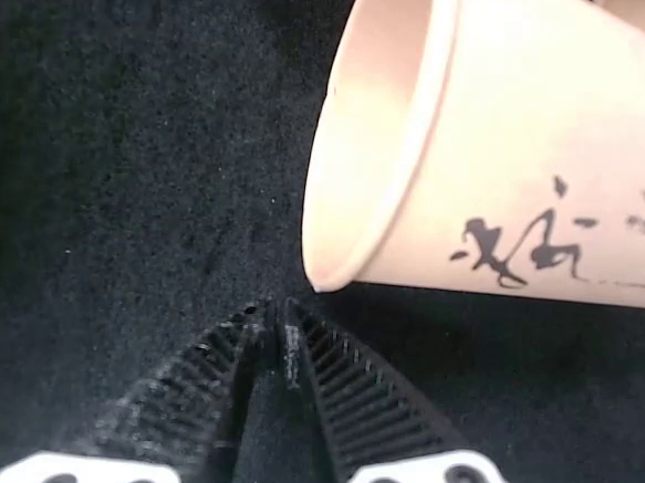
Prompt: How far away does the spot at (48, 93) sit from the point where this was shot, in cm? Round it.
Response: 14 centimetres.

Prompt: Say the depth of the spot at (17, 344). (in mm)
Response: 134 millimetres.

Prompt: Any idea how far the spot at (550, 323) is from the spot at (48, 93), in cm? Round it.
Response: 16 centimetres.

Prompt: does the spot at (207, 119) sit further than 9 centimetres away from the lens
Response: Yes.

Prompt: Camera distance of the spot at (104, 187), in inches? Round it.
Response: 6 inches.

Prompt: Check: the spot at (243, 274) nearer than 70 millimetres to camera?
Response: No.

